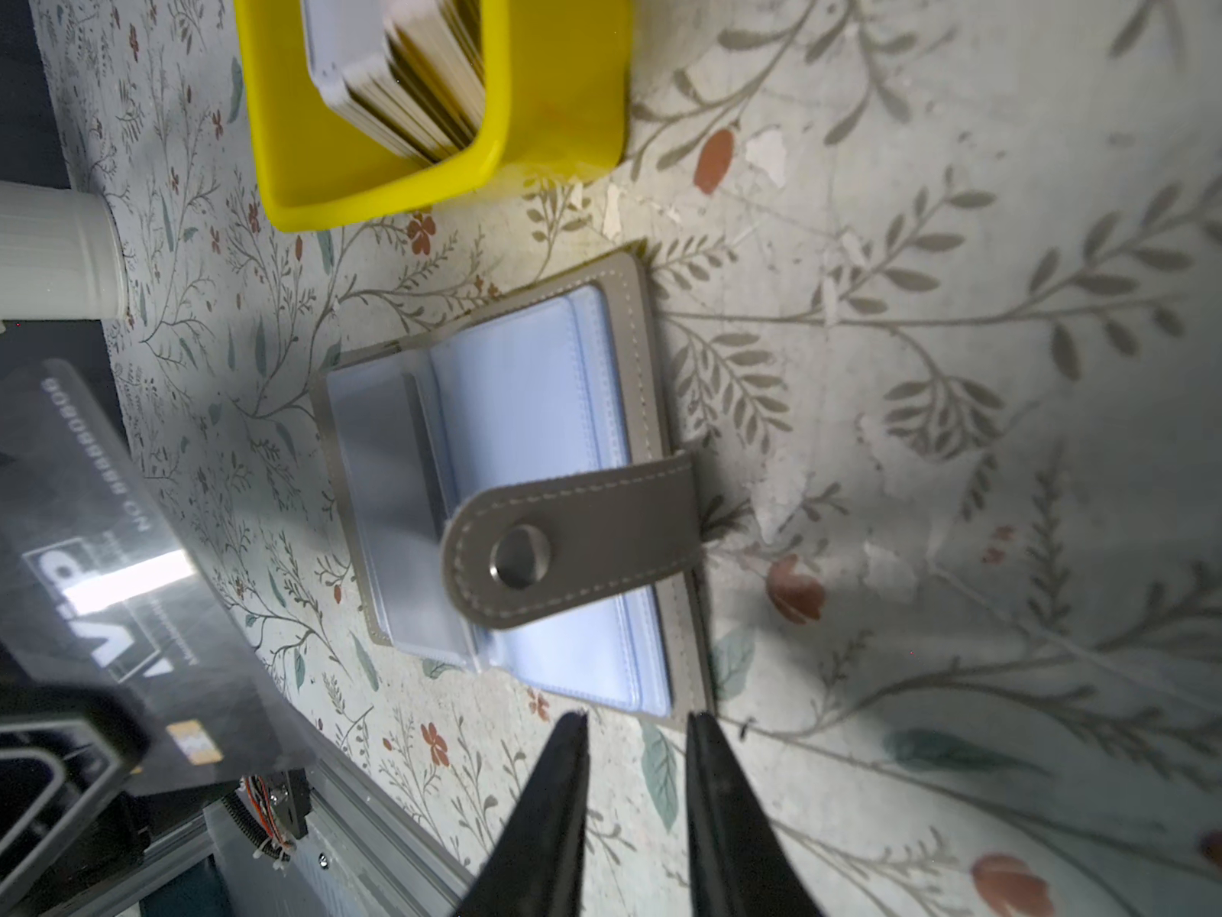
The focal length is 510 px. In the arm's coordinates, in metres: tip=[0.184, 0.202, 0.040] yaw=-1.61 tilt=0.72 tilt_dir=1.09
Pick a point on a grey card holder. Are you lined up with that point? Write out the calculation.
Grey card holder: at (554, 399)
Going straight down, the gripper lands at: (706, 670)
Error right in the image ~ -0.040 m
Error up in the image ~ 0.054 m
Image right, in the arm's axes = (cos(yaw), sin(yaw)) = (cos(-1.61), sin(-1.61)) = (-0.039, -0.999)
Image up, in the arm's axes = (-sin(yaw), cos(yaw)) = (0.999, -0.039)
Move = error right * image right + error up * image up = -0.040 * (-0.039, -0.999) + 0.054 * (0.999, -0.039) = (0.056, 0.038) m
New position = tip + move = (0.184, 0.202) + (0.056, 0.038) = (0.240, 0.240) m
Length of the move = sqrt(0.056**2 + 0.038**2) = 0.068 m
Lined up (within 0.02 m)? 0.068 >= 0.02, so no
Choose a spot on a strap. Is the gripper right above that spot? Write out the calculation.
Strap: at (605, 526)
Going straight down, the gripper lands at: (706, 670)
Error right in the image ~ -0.004 m
Error up in the image ~ 0.038 m
Image right, in the arm's axes = (cos(yaw), sin(yaw)) = (cos(-1.61), sin(-1.61)) = (-0.039, -0.999)
Image up, in the arm's axes = (-sin(yaw), cos(yaw)) = (0.999, -0.039)
Move = error right * image right + error up * image up = -0.004 * (-0.039, -0.999) + 0.038 * (0.999, -0.039) = (0.038, 0.003) m
New position = tip + move = (0.184, 0.202) + (0.038, 0.003) = (0.222, 0.205) m
Length of the move = sqrt(0.038**2 + 0.003**2) = 0.038 m
Lined up (within 0.02 m)? 0.038 >= 0.02, so no
